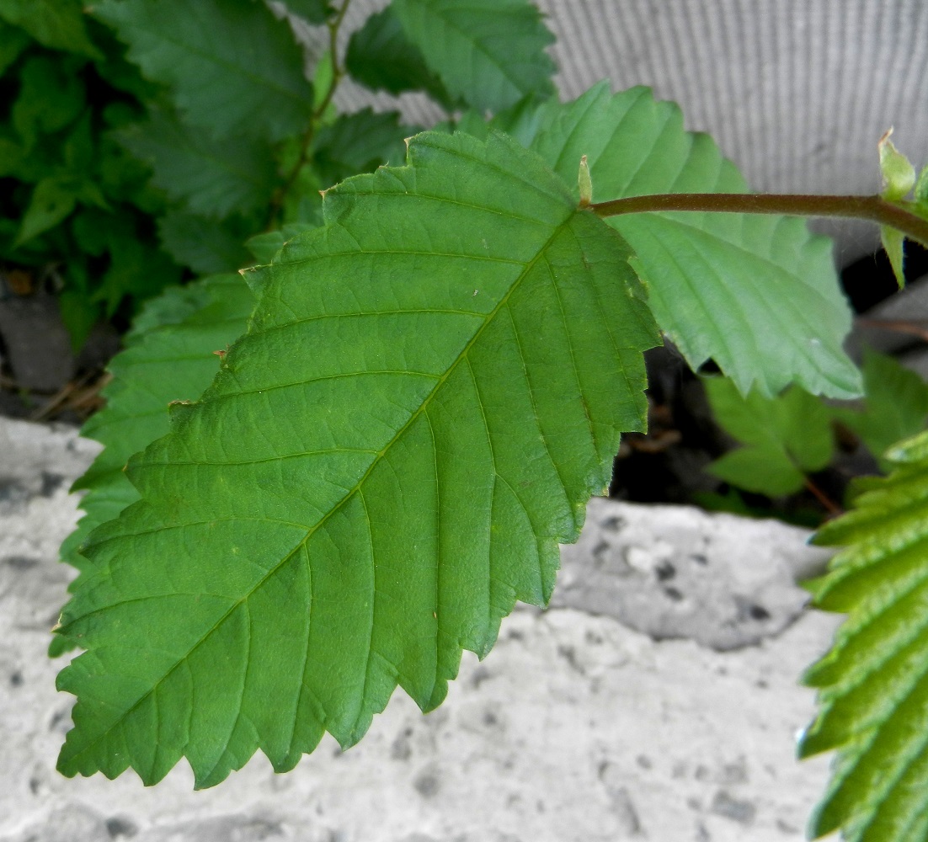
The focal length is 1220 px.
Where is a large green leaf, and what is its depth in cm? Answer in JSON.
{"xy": [365, 468], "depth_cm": 18.3}
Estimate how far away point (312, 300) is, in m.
0.186
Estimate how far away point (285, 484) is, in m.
0.181
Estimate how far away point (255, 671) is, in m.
0.180
